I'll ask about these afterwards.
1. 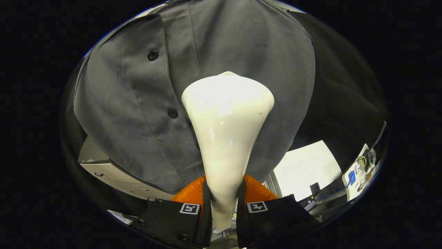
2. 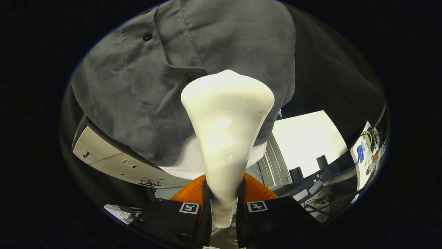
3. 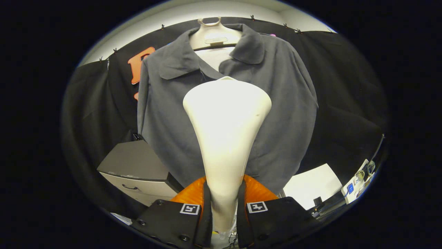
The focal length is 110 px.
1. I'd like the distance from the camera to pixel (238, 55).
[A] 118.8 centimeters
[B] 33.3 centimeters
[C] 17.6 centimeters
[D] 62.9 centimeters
C
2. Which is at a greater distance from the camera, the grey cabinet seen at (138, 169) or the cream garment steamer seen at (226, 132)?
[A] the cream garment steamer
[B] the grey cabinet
B
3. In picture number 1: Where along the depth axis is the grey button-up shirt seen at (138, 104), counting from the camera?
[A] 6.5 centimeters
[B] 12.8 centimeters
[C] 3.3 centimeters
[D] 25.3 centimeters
B
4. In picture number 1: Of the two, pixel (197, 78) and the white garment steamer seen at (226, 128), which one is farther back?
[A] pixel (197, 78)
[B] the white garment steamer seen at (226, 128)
A
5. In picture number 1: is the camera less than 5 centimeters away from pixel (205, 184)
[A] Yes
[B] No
B
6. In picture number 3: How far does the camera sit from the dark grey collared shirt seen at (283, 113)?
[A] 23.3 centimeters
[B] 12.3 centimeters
A
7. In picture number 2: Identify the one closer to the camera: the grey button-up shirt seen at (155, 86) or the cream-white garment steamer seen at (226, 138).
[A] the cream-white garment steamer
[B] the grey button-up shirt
A
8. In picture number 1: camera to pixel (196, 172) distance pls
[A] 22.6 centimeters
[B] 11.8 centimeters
A
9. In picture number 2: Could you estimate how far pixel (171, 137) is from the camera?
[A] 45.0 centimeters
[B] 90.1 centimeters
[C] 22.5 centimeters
C
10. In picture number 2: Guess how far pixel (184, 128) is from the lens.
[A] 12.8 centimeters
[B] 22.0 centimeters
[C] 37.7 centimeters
B
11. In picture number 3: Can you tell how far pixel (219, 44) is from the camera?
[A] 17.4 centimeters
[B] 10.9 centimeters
A
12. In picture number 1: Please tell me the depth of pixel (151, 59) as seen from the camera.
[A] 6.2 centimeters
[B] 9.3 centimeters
B
